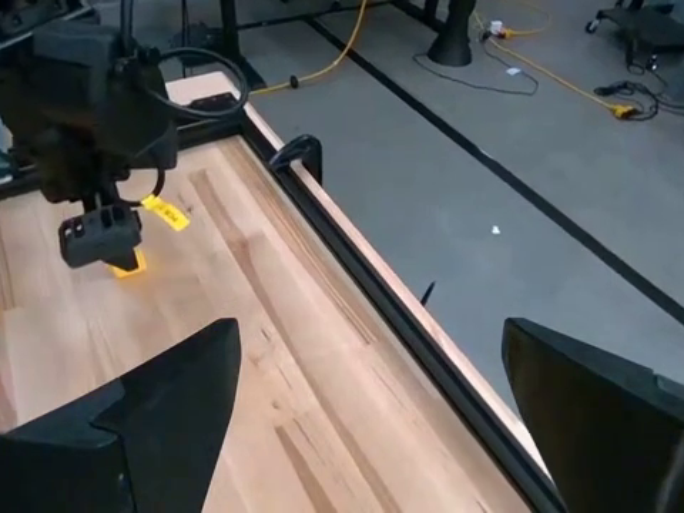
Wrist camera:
> Measure the gap from the fingertips to the dark rail seen at 339,257. Use a full sentence.
The distance from the fingertips to the dark rail seen at 339,257 is 39.4 cm.
